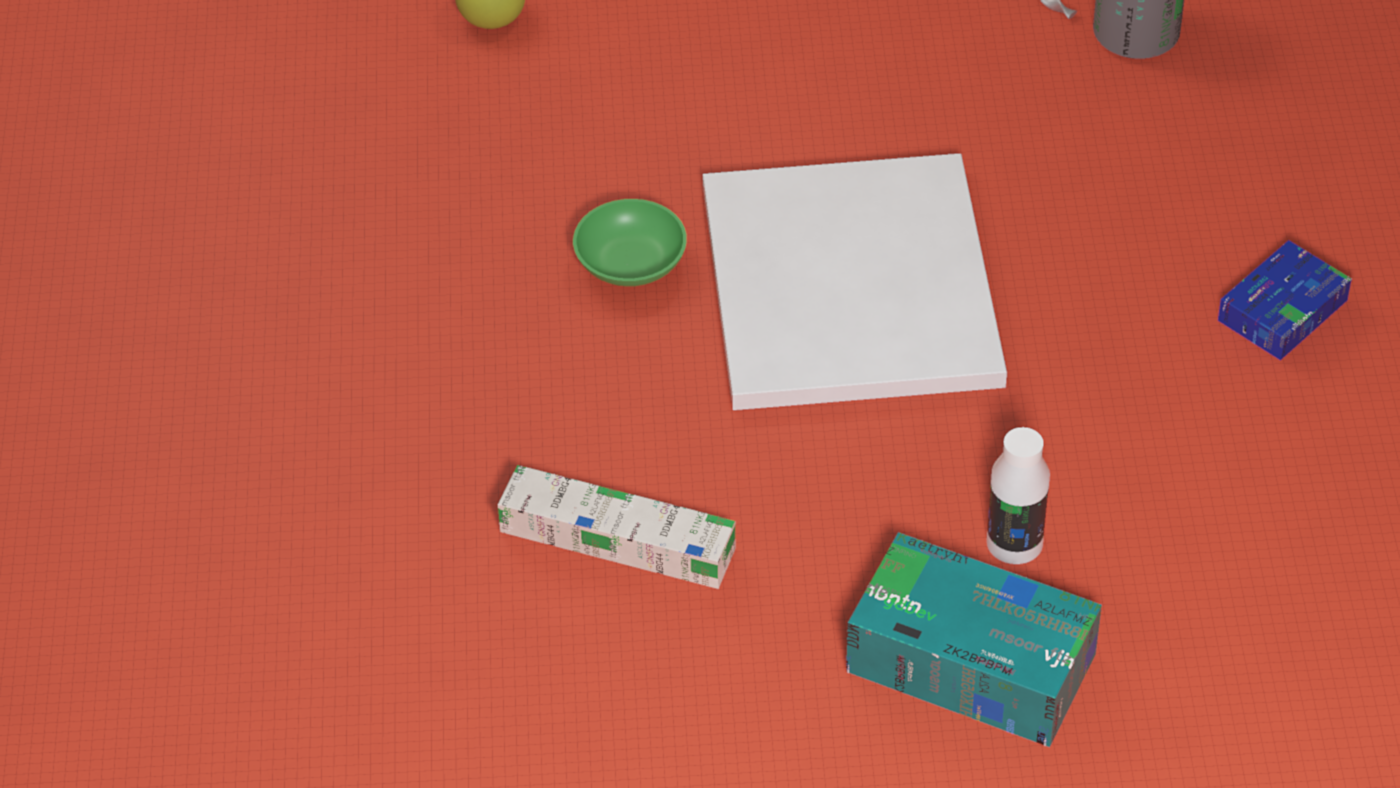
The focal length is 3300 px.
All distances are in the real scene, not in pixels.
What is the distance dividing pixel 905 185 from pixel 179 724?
80.2 cm

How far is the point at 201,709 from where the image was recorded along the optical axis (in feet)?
8.378

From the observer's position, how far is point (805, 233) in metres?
2.849

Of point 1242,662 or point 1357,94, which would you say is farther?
point 1357,94

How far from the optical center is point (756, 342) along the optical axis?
276.7 cm

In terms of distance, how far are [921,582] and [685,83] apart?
656 millimetres

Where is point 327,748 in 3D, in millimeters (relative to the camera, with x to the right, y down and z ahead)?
(-285, 271, 2528)

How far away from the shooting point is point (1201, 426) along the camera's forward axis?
2.725m

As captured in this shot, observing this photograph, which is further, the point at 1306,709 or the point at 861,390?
the point at 861,390

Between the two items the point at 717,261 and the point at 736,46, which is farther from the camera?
the point at 736,46

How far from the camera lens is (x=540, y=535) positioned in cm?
264.9

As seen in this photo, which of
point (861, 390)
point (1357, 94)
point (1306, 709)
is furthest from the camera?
point (1357, 94)

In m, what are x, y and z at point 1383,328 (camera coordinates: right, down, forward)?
(0.578, -0.055, 2.793)

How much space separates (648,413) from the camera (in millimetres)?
2745

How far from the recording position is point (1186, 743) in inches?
99.11

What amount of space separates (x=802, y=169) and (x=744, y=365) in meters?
0.235

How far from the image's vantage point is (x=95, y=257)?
9.425 ft

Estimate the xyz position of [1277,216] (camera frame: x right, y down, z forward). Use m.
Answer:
(0.504, -0.155, 2.881)

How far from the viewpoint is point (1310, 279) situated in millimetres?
2793

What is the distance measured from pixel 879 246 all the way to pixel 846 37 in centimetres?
28.7

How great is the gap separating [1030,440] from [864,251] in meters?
0.339

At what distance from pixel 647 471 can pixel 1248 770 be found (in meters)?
0.548

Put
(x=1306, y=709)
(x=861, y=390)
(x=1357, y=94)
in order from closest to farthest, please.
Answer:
(x=1306, y=709), (x=861, y=390), (x=1357, y=94)
